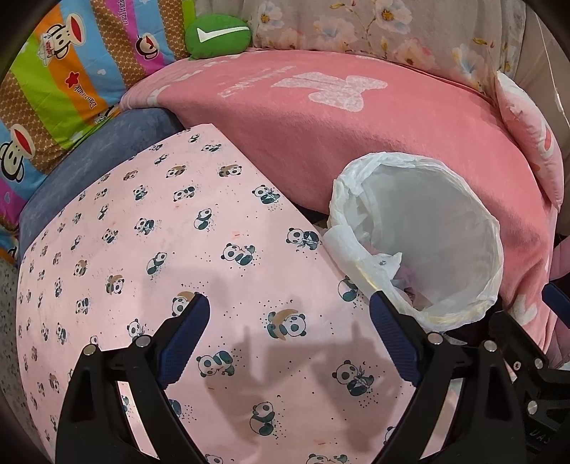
> Range to point (220, 317), in metres? Leave out the unit.
0.186
> Give a pixel on the panda-print tabletop, and its distance along the optical axis in metres.
(160, 221), 0.254 meters
